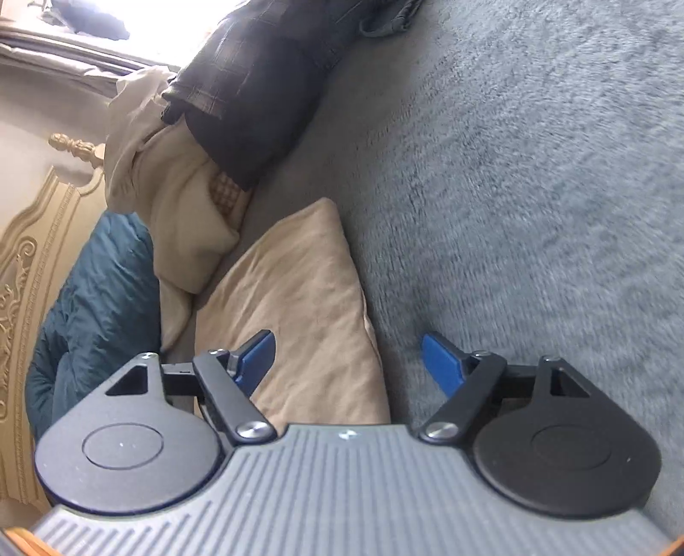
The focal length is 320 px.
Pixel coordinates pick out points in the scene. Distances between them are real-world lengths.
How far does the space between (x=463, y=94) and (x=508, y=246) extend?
107 mm

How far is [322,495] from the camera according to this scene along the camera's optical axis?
43 millimetres

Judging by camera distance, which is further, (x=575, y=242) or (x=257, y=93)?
(x=257, y=93)

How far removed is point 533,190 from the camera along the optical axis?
12.9 centimetres

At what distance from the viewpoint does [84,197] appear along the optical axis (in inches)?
40.97

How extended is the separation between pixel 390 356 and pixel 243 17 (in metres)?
0.335

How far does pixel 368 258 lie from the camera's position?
209 mm

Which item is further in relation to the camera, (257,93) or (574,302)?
(257,93)

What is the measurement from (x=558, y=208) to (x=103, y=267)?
0.825 m

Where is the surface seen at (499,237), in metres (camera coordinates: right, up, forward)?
(0.072, 0.015, 0.139)

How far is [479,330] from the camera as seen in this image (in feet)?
0.451

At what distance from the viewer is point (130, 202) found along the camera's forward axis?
380 mm

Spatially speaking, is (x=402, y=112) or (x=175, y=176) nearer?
(x=402, y=112)

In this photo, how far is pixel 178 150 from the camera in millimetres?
334

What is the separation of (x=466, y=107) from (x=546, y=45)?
69 mm

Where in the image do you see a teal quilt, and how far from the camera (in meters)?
(98, 291), 0.573 meters

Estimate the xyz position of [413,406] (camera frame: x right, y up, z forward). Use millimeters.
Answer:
(35, -72, 153)

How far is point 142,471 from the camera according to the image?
4.0 centimetres
